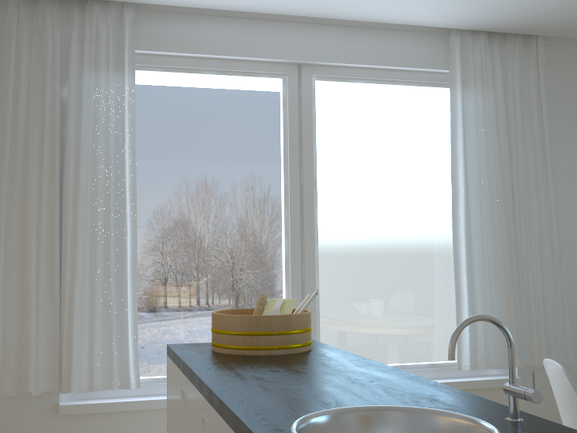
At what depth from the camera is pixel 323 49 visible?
4.11 m

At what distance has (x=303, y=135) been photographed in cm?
410

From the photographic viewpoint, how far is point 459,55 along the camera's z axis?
429 centimetres

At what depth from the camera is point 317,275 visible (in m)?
4.09

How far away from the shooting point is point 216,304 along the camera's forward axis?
12.9 ft

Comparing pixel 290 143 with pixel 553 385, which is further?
pixel 290 143

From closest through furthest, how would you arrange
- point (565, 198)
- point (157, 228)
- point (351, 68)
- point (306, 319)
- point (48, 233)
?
1. point (306, 319)
2. point (48, 233)
3. point (157, 228)
4. point (351, 68)
5. point (565, 198)

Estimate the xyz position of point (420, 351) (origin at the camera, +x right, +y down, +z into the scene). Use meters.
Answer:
(0.81, 0.83, 4.26)

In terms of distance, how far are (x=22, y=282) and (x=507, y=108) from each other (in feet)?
10.2

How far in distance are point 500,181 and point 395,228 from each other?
2.35 ft

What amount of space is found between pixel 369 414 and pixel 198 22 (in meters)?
2.92

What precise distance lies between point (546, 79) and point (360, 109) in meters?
1.26

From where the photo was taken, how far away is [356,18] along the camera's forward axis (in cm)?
404

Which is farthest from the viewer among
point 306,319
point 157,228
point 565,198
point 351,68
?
point 565,198

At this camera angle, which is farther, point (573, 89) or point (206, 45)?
point (573, 89)

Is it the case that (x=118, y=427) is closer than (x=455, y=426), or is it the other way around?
(x=455, y=426)

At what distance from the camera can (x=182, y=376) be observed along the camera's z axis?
228cm

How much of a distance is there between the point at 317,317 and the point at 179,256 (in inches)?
35.1

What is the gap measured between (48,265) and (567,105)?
342 centimetres

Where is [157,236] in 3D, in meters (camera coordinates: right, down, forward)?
(-0.74, 0.11, 3.85)

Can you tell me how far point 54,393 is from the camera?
140 inches

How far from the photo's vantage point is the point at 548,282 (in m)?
4.36

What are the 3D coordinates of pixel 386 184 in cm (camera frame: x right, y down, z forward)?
(61, -20, 427)
